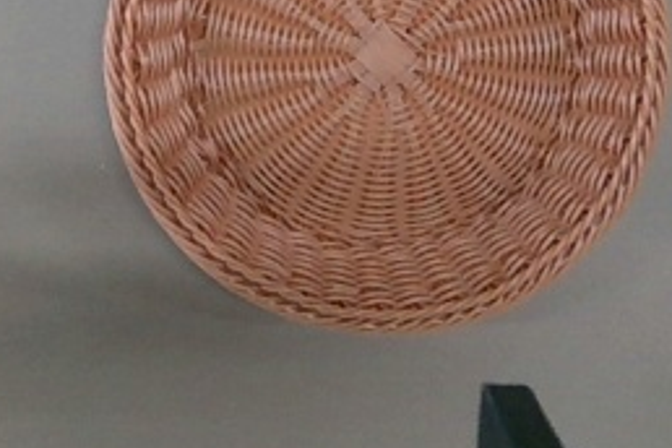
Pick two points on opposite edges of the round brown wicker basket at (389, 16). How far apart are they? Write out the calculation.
Physical size ≈ 29.0 cm
Edge pixels: (108, 52), (668, 52)
Size in the image = 668 - 108 = 560 px
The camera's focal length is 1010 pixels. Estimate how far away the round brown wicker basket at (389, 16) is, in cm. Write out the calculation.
Depth = focal length * physical size / size in the image = 1010 * 29.0 / 560 = 52.3 cm
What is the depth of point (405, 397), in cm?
60.5
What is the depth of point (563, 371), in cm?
60.2
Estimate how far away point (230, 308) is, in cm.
60.0
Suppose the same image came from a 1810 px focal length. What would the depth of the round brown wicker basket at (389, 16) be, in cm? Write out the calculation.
Depth = focal length * physical size / size in the image = 1810 * 29.0 / 560 = 93.7 cm
